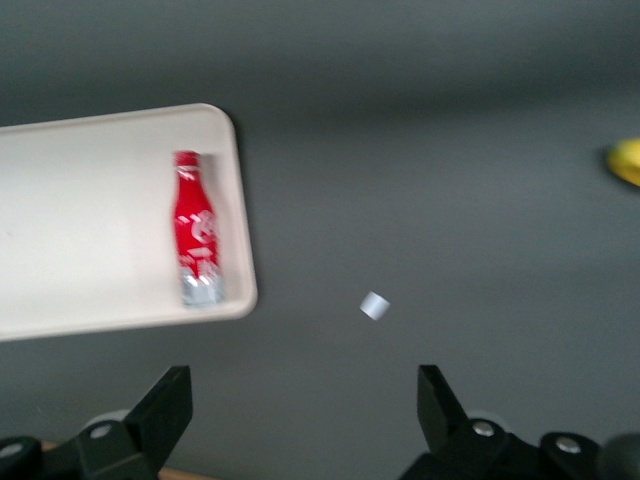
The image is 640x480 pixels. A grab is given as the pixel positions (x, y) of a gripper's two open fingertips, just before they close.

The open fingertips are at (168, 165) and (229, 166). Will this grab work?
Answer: No

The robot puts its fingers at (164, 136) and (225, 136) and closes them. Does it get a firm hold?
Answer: No

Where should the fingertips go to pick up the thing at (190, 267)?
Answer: [[168, 224], [229, 229]]

